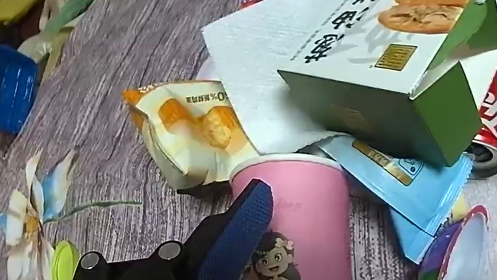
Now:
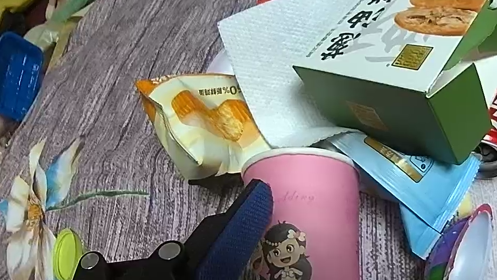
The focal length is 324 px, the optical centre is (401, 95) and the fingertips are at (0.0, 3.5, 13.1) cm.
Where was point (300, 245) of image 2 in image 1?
[288, 253]
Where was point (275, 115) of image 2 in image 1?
[263, 120]
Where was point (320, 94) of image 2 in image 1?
[306, 98]
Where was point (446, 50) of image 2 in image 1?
[430, 49]
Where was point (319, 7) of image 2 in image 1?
[302, 9]
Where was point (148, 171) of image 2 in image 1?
[140, 181]
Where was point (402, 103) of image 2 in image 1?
[386, 105]
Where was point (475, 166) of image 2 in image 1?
[467, 167]
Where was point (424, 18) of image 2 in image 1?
[408, 16]
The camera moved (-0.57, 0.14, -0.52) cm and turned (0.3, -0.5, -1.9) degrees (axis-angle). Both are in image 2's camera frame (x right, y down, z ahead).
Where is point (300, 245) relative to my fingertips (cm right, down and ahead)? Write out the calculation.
In image 1: (288, 253)
Lens distortion: too large to triangulate
Depth ≈ 13.3 cm
Right of the camera ≈ -4.7 cm
Down from the camera ≈ 6.9 cm
From the fingertips = (right, down, depth) - fingertips = (-4.7, 6.9, 13.3) - (0.0, 3.5, 13.1) = (-4.7, 3.4, 0.2) cm
Would closing now pinch that exact spot? no
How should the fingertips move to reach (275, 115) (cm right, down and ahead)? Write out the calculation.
In image 1: (263, 120)
Lens distortion: too large to triangulate
Depth ≈ 20.4 cm
Right of the camera ≈ -8.3 cm
Down from the camera ≈ 1.3 cm
From the fingertips = (right, down, depth) - fingertips = (-8.3, 1.3, 20.4) - (0.0, 3.5, 13.1) = (-8.3, -2.2, 7.3) cm
Would closing now pinch that exact spot? no
